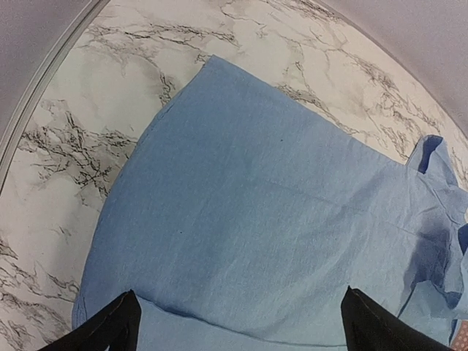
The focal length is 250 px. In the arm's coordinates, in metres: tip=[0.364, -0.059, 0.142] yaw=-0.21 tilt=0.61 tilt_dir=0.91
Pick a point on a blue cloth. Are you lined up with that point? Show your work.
Blue cloth: pixel (246, 211)
Going straight down, the gripper lands at: (200, 254)
Offset right in the picture ≈ 0.045 m
Offset up in the picture ≈ 0.038 m
Picture right, in the arm's axes = (cos(yaw), sin(yaw)) = (cos(-0.21), sin(-0.21)) = (0.978, -0.208)
Picture up, in the arm's axes = (-sin(yaw), cos(yaw)) = (0.208, 0.978)
Move = offset right × picture right + offset up × picture up = 0.045 × (0.978, -0.208) + 0.038 × (0.208, 0.978) = (0.052, 0.028) m
New position = tip + move = (0.364, -0.059) + (0.052, 0.028) = (0.416, -0.031) m
Length of the move = √(0.052² + 0.028²) = 0.059 m
Lined up (within 0.02 m)? 0.059 ≥ 0.02, so no
